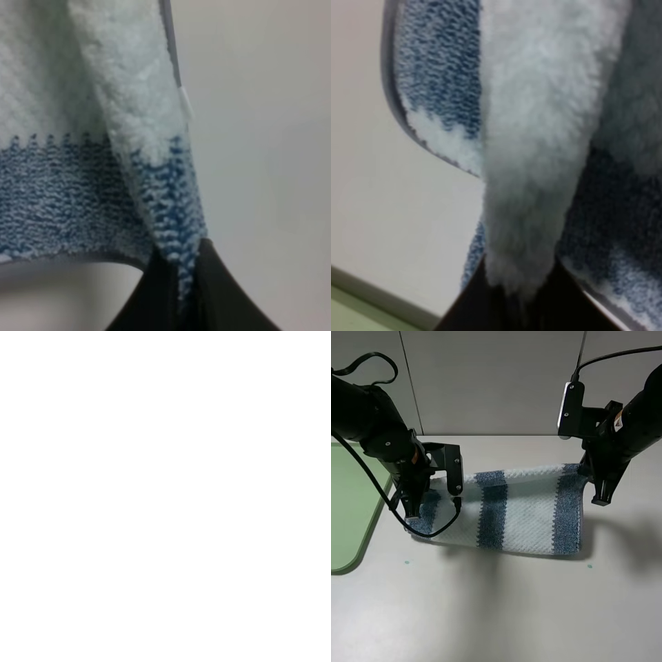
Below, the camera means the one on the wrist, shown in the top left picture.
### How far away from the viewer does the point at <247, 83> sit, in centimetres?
Roughly 26.8 cm

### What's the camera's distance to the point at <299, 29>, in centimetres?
Roughly 27.9 cm

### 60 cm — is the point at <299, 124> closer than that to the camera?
Yes

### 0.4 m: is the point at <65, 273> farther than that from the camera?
No

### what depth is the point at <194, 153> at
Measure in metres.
Roughly 0.259 m

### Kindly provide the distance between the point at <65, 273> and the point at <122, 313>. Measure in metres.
Roughly 0.161 m

